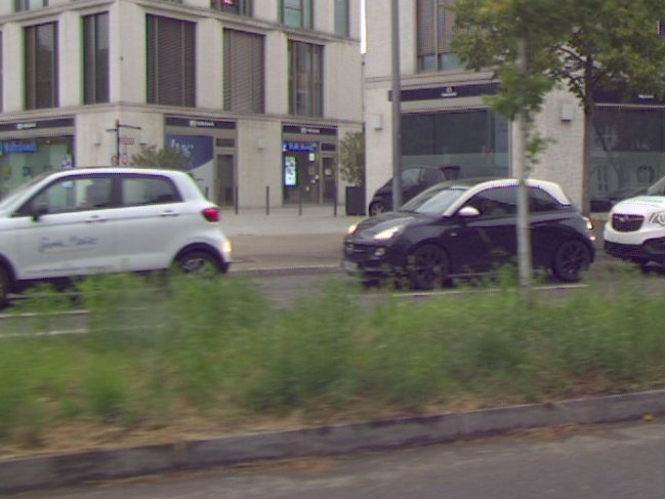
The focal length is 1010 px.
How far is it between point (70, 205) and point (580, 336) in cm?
696

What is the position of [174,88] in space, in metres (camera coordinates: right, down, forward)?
(-6.26, -6.23, 41.21)

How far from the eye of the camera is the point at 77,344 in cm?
699

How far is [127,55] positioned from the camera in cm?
3871

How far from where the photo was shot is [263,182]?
45.0 meters

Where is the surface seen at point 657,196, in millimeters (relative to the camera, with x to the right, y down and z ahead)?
(5089, -786, 15337)

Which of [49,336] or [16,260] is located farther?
[16,260]

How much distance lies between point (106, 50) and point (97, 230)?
2822 cm

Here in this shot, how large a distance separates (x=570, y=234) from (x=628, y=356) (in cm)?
775

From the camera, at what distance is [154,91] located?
1590 inches

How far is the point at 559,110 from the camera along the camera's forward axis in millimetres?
26050

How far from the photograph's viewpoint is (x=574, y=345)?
674cm

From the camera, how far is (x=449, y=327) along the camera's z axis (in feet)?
23.7

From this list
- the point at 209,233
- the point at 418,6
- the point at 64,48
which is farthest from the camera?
the point at 64,48

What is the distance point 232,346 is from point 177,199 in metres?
5.86

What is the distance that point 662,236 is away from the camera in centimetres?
1516

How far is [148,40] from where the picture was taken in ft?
131

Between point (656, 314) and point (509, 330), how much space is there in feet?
3.43

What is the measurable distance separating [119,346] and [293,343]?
1.40m

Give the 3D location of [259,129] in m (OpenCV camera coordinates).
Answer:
(-3.13, -5.05, 44.49)

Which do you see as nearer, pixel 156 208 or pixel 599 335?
pixel 599 335

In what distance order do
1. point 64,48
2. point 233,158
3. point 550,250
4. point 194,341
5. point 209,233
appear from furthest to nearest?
point 233,158 → point 64,48 → point 550,250 → point 209,233 → point 194,341

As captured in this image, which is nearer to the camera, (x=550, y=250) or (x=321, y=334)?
(x=321, y=334)
